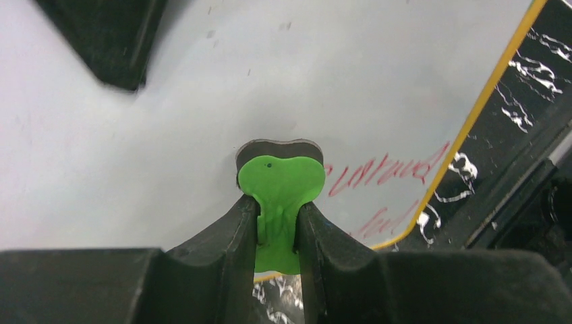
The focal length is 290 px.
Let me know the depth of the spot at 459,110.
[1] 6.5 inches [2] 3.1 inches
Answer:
1
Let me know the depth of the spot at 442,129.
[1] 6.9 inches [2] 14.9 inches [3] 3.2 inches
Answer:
1
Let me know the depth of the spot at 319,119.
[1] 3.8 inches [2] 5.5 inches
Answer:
2
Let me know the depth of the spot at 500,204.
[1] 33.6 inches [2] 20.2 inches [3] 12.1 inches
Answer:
3
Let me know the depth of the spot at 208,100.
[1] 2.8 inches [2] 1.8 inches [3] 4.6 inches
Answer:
3
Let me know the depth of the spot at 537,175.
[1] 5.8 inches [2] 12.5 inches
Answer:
2
